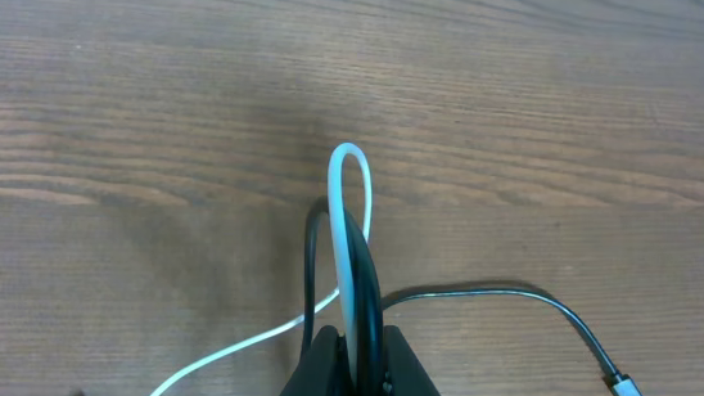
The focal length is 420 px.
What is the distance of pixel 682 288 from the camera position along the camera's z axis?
0.33 metres

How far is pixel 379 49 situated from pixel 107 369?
1.061 feet

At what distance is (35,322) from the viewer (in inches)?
10.22

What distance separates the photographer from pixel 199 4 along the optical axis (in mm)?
372

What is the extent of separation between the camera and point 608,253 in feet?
1.10

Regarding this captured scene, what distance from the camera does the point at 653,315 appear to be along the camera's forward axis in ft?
1.05

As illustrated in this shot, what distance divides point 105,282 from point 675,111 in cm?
52.1

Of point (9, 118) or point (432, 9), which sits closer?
point (9, 118)

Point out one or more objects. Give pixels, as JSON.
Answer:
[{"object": "black cable", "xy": [510, 291]}, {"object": "white cable", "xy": [347, 151]}]

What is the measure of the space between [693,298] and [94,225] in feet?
1.51

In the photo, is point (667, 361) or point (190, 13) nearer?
point (667, 361)

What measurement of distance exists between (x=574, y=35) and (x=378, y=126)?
248mm

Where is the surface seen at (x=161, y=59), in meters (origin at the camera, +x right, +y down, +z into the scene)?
(-0.156, -0.113, 0.344)

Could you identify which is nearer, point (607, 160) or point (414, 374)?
point (414, 374)

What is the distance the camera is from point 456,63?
388 millimetres

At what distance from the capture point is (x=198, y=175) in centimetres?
31.1

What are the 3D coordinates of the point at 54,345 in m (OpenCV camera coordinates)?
(-0.183, 0.091, 0.256)

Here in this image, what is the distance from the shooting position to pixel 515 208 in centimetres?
33.8
